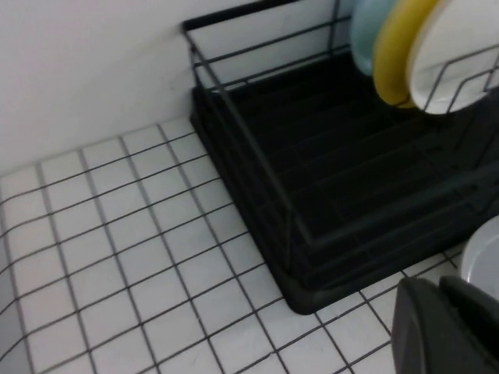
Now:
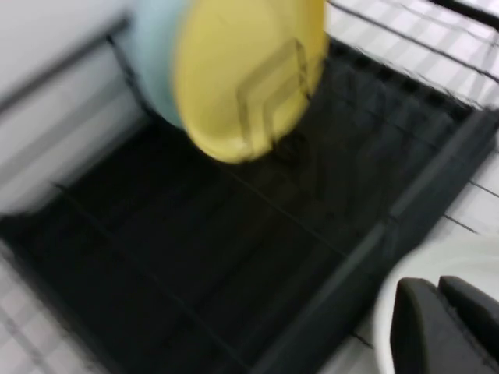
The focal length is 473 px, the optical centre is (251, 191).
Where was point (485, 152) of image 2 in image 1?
out of view
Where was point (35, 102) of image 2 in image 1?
[261, 16]
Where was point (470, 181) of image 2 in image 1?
out of view
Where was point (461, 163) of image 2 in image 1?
out of view
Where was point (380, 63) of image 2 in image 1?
out of view
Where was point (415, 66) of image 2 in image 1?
out of view
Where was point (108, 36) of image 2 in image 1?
out of view
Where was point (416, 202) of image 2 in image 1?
out of view
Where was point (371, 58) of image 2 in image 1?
out of view
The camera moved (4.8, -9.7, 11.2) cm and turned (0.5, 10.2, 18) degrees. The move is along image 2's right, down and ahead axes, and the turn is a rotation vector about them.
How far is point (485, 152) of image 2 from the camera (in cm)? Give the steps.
In image 1: out of view, so can't triangulate
Depth by eye ≈ 46.5 cm
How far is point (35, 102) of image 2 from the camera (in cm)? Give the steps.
In image 1: (261, 16)
Lens distortion: small
With the camera's turn undone = (261, 16) rotated by (-0.5, -10.2, -18) degrees = (122, 36)
Parallax in x = 122 - 35 = 87 px
Pixels from centre = 122 - 251 = -129 px
Depth = (focal length · move right - pixels from centre · move ahead) / parallax = (473 · 4.8 - (-129) · 11.2) / 87 = (2270.4 - (-1444.8)) / 87 = 3715.2 / 87 = 42.7 cm
